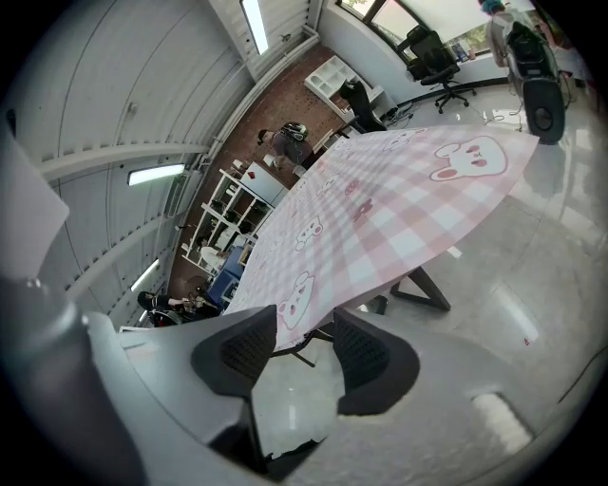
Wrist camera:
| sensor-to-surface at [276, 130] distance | 2.79 m |
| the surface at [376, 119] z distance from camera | 1.17 m |
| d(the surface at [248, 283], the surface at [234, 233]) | 3.35 m |
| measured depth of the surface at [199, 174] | 2.84 m |
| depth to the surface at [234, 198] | 2.93 m |
